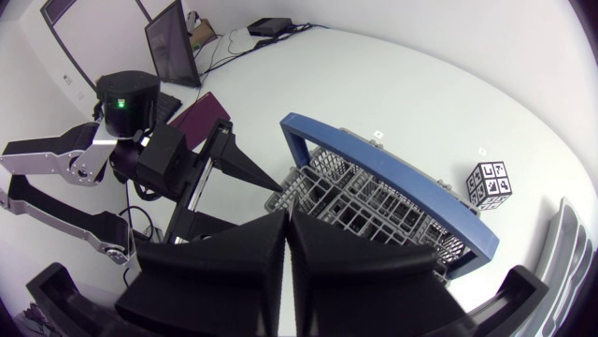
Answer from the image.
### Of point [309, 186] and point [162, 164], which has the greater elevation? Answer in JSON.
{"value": "point [162, 164]"}

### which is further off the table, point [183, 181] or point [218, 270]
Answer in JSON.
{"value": "point [218, 270]"}

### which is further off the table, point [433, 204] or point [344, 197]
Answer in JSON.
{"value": "point [433, 204]"}

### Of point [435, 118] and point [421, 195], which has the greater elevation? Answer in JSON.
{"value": "point [421, 195]"}

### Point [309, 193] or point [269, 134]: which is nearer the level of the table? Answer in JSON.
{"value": "point [269, 134]"}

